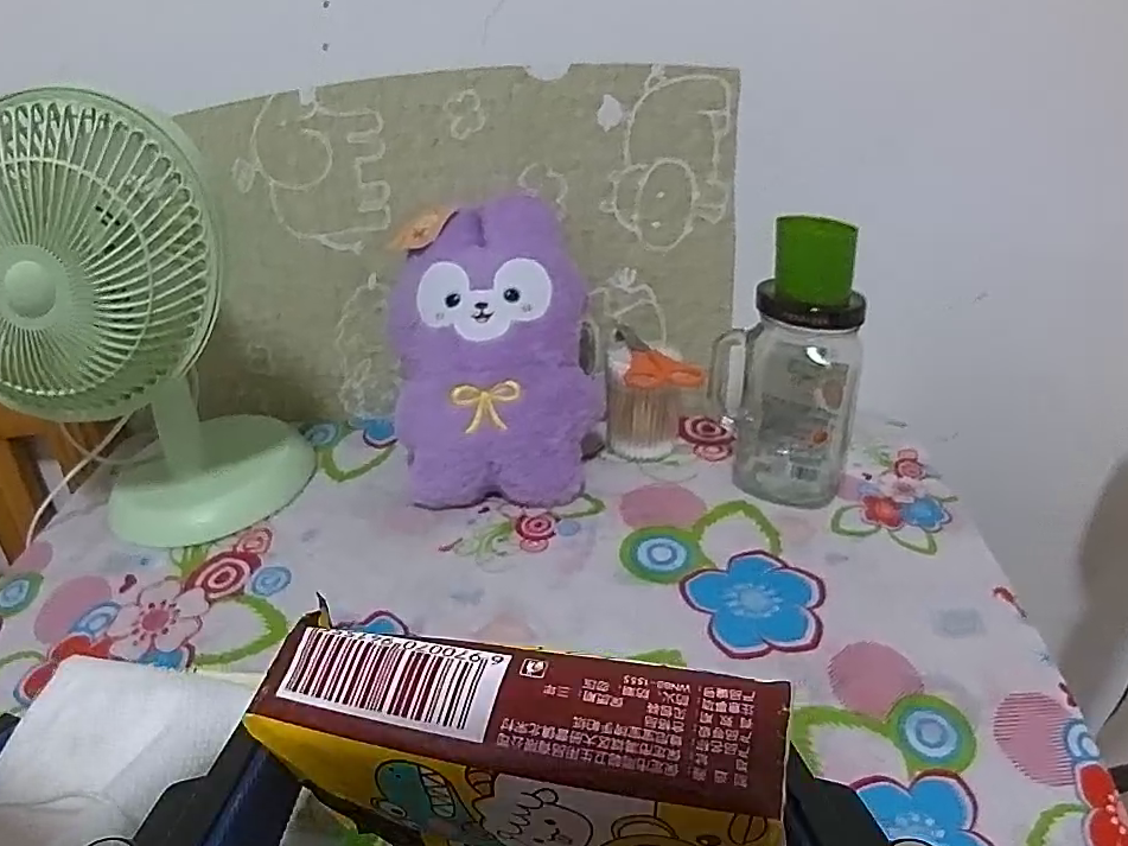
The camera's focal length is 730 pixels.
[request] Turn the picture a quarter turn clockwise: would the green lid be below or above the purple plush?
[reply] below
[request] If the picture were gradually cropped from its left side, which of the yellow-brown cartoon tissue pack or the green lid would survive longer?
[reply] the green lid
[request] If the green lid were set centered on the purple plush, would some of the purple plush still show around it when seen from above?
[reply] yes
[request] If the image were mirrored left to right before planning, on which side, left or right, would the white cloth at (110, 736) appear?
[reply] right
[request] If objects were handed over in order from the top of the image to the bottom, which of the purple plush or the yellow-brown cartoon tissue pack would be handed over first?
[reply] the purple plush
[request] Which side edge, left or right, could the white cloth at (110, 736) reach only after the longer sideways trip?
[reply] right
